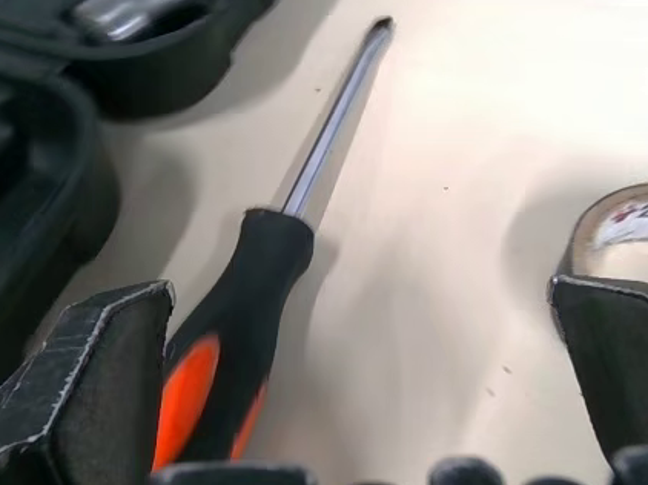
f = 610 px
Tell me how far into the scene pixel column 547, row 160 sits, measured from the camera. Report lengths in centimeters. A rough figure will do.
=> Roughly 18 centimeters.
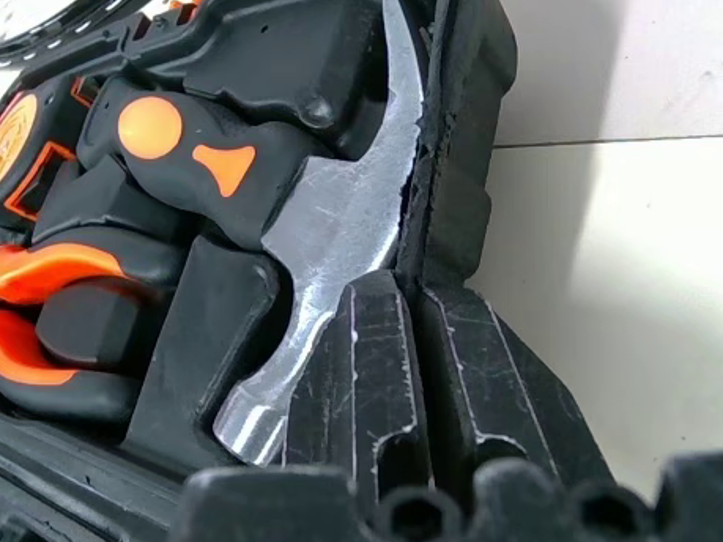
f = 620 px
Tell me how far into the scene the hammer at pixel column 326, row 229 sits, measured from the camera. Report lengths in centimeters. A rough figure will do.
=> Roughly 12 centimeters.
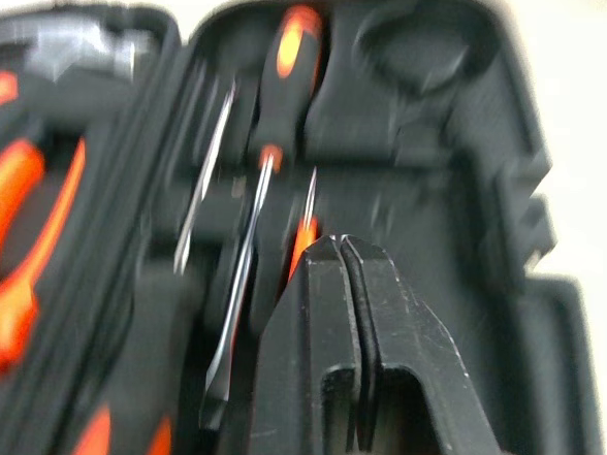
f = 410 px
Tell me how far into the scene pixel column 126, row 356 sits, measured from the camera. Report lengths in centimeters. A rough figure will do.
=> Roughly 10 centimeters.
